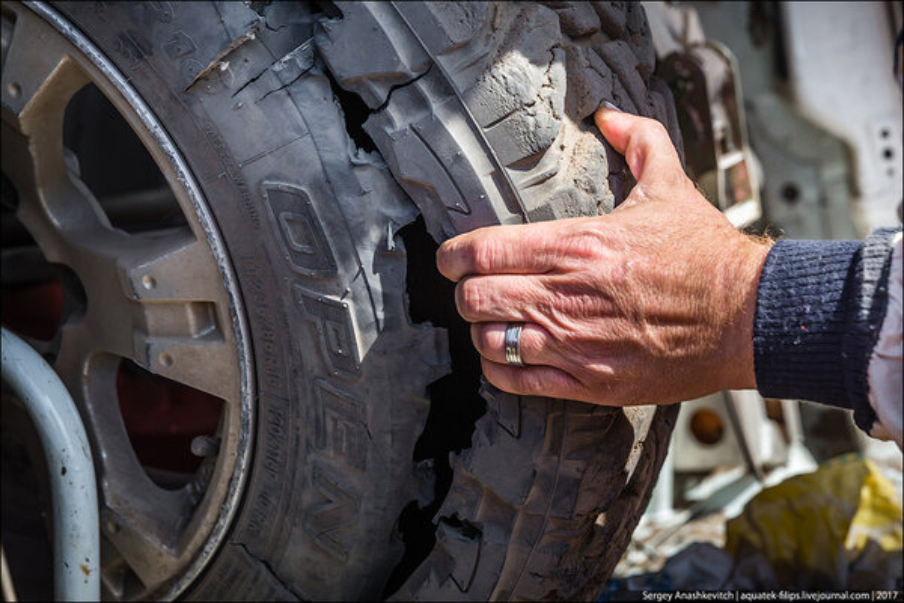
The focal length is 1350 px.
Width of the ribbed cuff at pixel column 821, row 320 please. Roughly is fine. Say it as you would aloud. Seventy-eight millimetres
